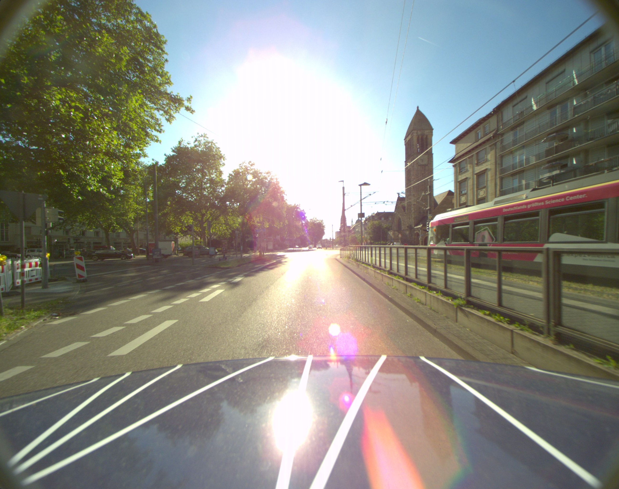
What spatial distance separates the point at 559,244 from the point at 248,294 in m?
10.4

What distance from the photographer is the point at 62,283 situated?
423 inches

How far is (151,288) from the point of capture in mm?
8898

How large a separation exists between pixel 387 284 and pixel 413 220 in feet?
259

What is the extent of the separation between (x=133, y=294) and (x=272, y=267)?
8.55 meters

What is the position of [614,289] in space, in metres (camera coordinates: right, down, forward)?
(9.13, 1.27, 6.54)

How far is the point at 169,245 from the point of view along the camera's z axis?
30.6 metres

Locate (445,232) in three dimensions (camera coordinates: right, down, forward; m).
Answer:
(8.85, -0.94, 14.23)

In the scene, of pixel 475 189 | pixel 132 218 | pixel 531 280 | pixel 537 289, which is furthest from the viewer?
pixel 132 218

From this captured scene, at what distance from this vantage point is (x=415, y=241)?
7640cm

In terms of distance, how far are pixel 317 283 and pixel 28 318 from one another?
7864 millimetres

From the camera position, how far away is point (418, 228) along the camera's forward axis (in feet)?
242

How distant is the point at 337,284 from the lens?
853 cm

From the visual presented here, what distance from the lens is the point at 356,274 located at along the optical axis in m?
10.2

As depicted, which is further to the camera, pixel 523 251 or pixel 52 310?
pixel 523 251

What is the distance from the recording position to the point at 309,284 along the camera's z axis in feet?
28.5

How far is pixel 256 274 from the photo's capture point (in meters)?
12.1

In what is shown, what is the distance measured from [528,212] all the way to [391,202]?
16.5 metres

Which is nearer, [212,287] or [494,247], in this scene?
[212,287]

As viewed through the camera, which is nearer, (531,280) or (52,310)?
(52,310)

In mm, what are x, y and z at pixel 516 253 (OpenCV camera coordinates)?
(8336, 284, 8824)

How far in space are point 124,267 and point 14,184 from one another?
8732 mm

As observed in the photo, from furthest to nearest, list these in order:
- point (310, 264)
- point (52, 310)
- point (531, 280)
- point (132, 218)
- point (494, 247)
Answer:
1. point (132, 218)
2. point (310, 264)
3. point (494, 247)
4. point (531, 280)
5. point (52, 310)
